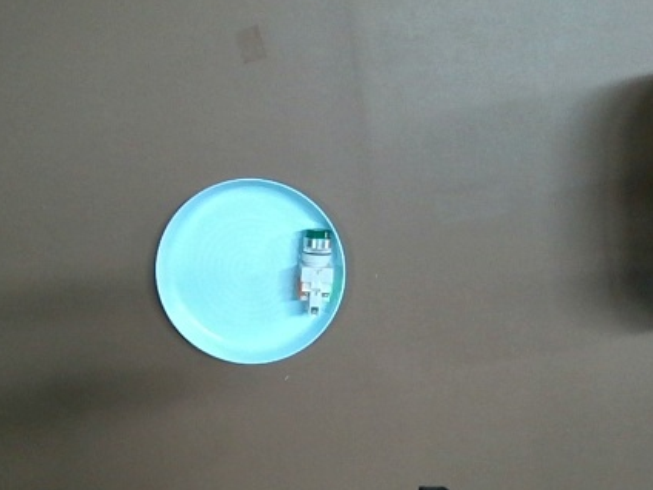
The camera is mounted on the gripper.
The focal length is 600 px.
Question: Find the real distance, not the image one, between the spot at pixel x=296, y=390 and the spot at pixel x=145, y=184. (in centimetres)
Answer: About 26.0 centimetres

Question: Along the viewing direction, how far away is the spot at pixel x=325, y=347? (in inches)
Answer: About 24.2 inches

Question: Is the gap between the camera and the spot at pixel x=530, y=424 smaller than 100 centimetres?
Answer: Yes

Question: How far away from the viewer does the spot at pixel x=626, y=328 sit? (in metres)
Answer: About 0.637 metres

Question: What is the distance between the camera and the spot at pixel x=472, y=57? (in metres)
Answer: About 0.579 metres

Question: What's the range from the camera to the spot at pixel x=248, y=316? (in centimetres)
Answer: About 60.0 centimetres

